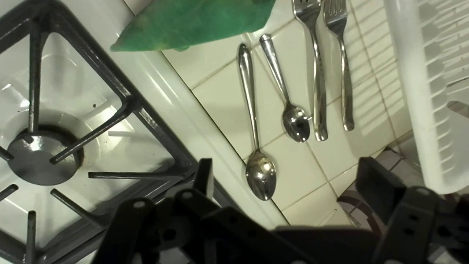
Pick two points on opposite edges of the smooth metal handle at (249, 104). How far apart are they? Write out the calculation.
Actual span ~ 13.0 cm
Edge pixels: (242, 44), (255, 150)
Span in the image = sqrt((255 - 242)**2 + (150 - 44)**2) = 107 px
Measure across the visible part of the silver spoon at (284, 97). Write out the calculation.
Actual span ~ 12.3 cm
Edge pixels: (260, 45), (304, 141)
Span in the image = sqrt((304 - 260)**2 + (141 - 45)**2) = 106 px
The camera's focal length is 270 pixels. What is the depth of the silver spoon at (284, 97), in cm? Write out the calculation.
Distance = focal length * actual span / span in the image = 270 * 12.3 / 106 = 31.3 cm
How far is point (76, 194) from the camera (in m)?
0.355
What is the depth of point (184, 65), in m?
0.278
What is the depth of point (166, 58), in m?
0.271
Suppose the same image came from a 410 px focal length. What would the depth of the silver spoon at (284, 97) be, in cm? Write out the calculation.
Distance = focal length * actual span / span in the image = 410 * 12.3 / 106 = 47.6 cm
